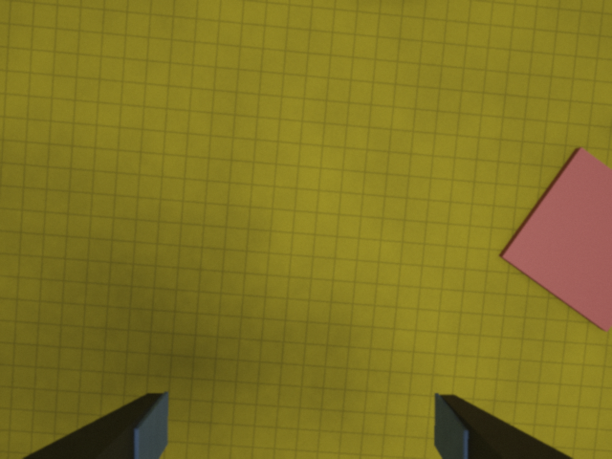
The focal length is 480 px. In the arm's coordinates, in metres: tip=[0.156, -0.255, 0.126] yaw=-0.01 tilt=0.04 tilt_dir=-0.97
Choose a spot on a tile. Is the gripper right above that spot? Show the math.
Tile: at (571, 239)
Spot straight below the gripper: (298, 344)
Gap right in the picture ≈ 0.128 m
Gap up in the picture ≈ 0.050 m
Picture right, in the arm's axes = (cos(yaw), sin(yaw)) = (cos(-0.01), sin(-0.01)) = (1.000, -0.010)
Picture up, in the arm's axes = (-sin(yaw), cos(yaw)) = (0.010, 1.000)
Move = gap right * picture right + gap up * picture up = 0.128 * (1.000, -0.010) + 0.050 * (0.010, 1.000) = (0.129, 0.049) m
New position = tip + move = (0.156, -0.255) + (0.129, 0.049) = (0.285, -0.206) m
Length of the move = sqrt(0.129^2 + 0.049^2) = 0.138 m
Lined up (within 0.02 m)? 0.138 >= 0.02, so no
